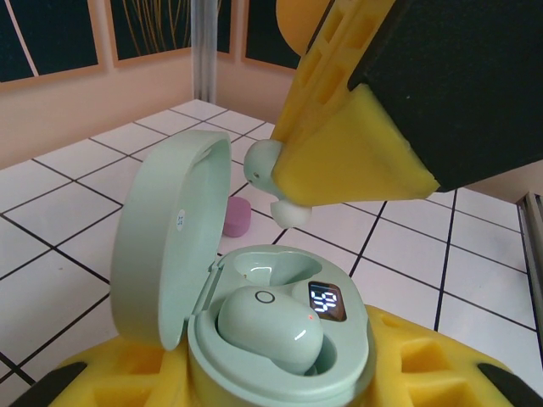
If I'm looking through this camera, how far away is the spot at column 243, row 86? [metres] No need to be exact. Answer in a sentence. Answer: Looking through the camera, the spot at column 243, row 86 is about 0.80 metres away.
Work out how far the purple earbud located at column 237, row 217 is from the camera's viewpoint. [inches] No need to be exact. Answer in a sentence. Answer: The range from the camera to the purple earbud located at column 237, row 217 is 16 inches.
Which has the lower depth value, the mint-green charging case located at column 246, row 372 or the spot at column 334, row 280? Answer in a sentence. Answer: From the camera's viewpoint, the closer of the mint-green charging case located at column 246, row 372 and the spot at column 334, row 280 is the mint-green charging case located at column 246, row 372.
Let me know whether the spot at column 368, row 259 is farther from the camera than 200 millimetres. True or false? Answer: true
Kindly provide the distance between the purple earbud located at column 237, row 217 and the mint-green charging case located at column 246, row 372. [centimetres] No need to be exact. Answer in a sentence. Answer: From the purple earbud located at column 237, row 217 to the mint-green charging case located at column 246, row 372 it is 36 centimetres.
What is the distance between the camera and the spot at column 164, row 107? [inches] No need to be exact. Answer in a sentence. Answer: Seen from the camera, the spot at column 164, row 107 lies at a depth of 30 inches.
